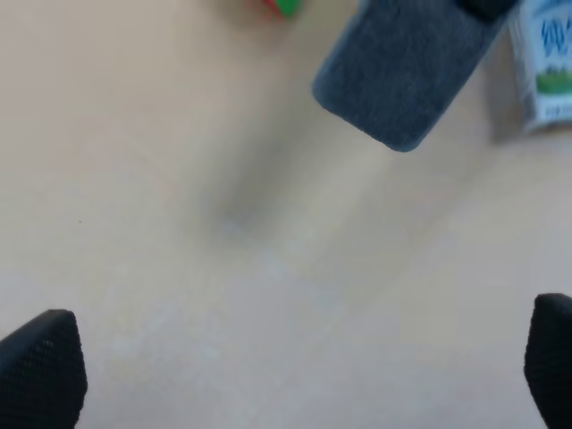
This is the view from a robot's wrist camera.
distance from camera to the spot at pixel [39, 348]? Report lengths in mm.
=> 101 millimeters.
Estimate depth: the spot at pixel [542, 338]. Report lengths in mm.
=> 114 millimeters.
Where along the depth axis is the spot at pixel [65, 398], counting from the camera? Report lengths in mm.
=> 112 millimeters.
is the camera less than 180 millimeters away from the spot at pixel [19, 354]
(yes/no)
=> Yes.
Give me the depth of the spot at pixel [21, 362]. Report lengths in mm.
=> 95 millimeters.
